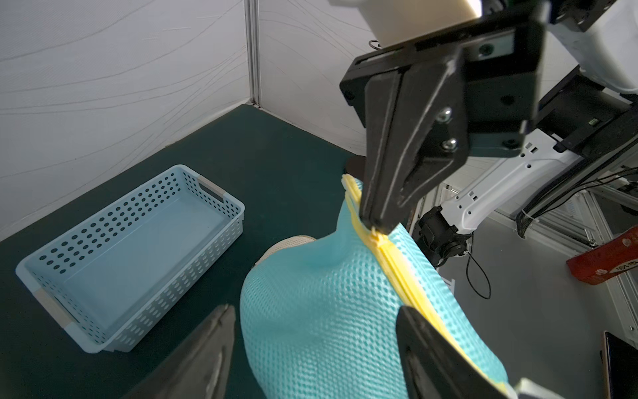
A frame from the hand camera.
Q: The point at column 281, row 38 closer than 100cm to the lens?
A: yep
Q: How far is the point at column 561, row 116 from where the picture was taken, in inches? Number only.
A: 12.7
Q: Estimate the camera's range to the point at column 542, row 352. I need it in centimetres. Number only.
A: 45.4
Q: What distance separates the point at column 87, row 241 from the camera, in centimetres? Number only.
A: 41.6
